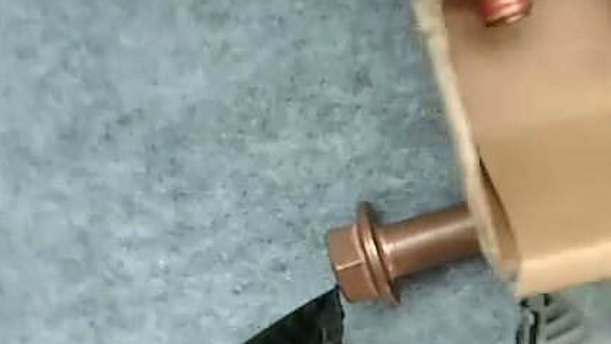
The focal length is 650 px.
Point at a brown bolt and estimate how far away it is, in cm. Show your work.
Position in the image: (373, 255)
Edges: (328, 252), (466, 256)
Span in pixels = √((466 − 328)² + (256 − 252)²) = 138 px
Real span ≈ 2.7 cm
Depth = focal length × real span ÷ span in pixels = 650 × 2.7 ÷ 138 = 12.7 cm
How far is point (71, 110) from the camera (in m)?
0.126
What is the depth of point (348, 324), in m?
0.138
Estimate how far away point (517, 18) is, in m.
0.104
